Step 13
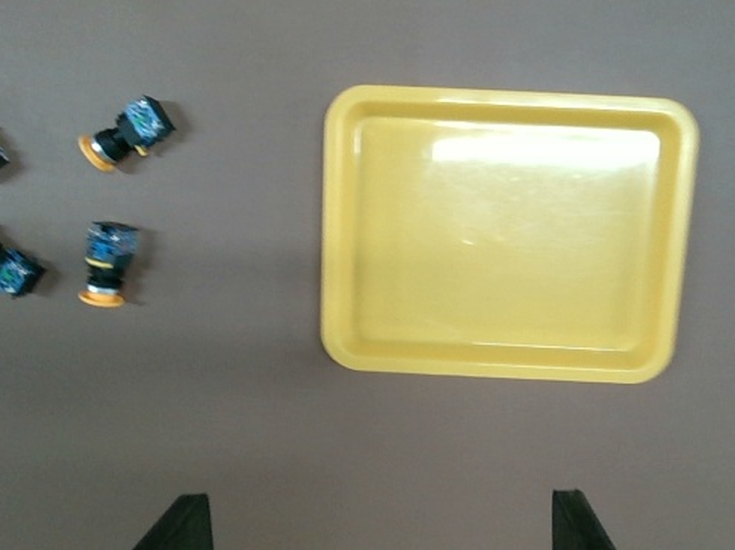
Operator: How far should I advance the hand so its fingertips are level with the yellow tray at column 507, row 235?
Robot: About 40.5 cm.
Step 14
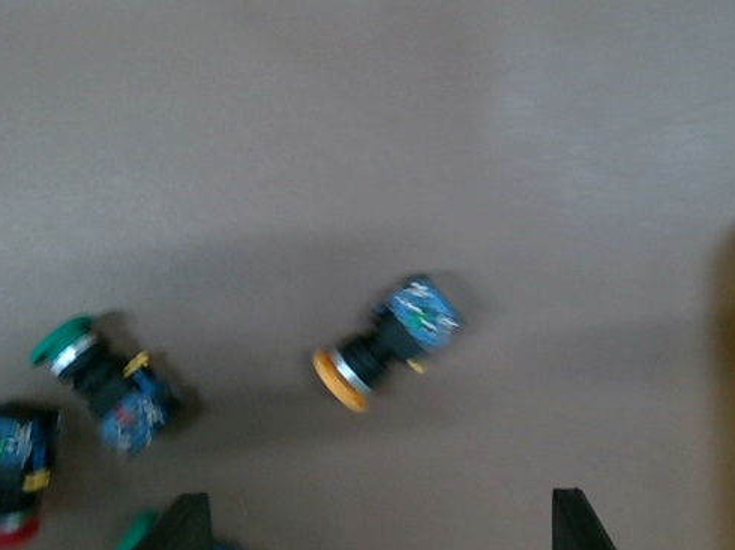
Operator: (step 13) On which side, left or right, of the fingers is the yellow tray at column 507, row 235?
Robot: Right.
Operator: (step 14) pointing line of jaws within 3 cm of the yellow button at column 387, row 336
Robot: Yes.
